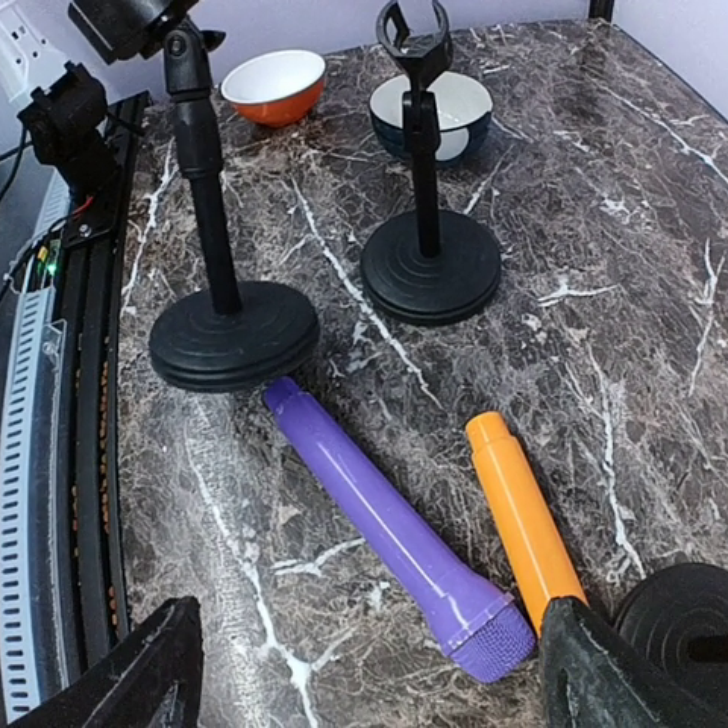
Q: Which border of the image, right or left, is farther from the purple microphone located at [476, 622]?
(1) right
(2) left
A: 2
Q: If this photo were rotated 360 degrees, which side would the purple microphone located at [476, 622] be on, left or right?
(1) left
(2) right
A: 2
